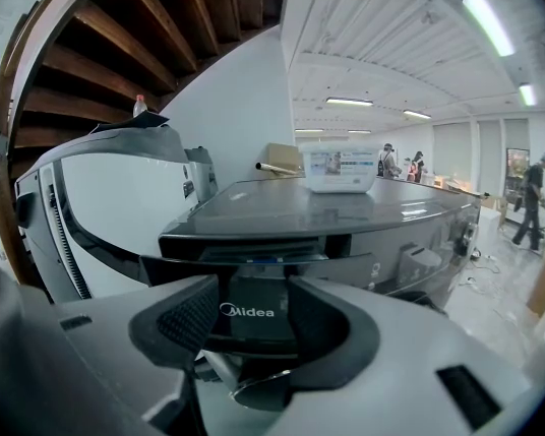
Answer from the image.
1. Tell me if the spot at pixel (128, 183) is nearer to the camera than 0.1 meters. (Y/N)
N
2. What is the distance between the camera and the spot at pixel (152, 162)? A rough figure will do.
30 centimeters
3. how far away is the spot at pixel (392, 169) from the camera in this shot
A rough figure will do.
310 centimeters
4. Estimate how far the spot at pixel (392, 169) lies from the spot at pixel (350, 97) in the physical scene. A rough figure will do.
199 centimeters
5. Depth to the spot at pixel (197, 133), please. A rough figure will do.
126 centimeters
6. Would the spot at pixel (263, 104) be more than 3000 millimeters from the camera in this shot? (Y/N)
N
